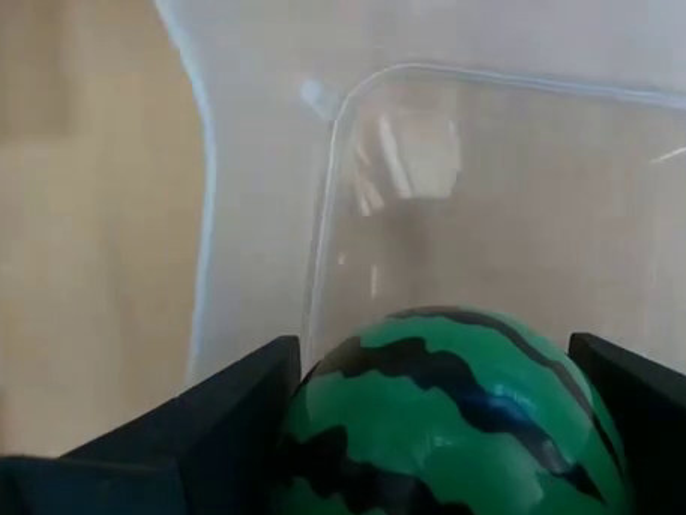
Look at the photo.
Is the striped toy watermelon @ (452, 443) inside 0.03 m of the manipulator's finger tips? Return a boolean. False
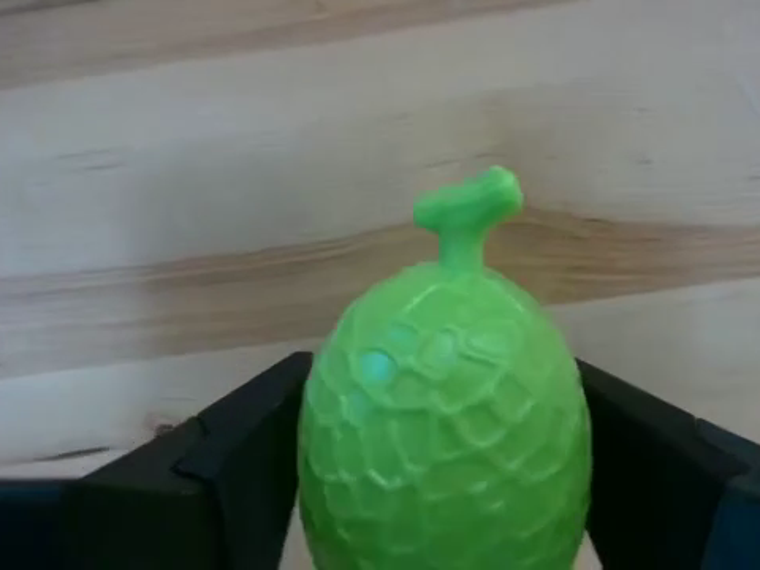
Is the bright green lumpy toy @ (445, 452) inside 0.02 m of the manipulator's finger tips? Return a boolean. False
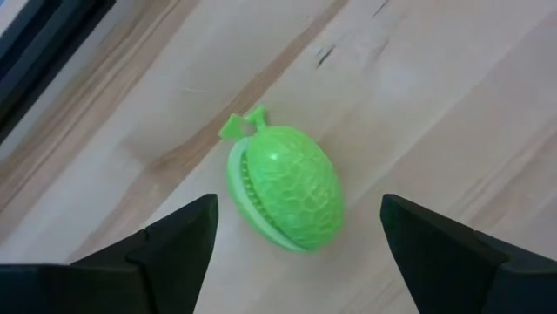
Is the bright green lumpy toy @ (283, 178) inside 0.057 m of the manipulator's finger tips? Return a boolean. True
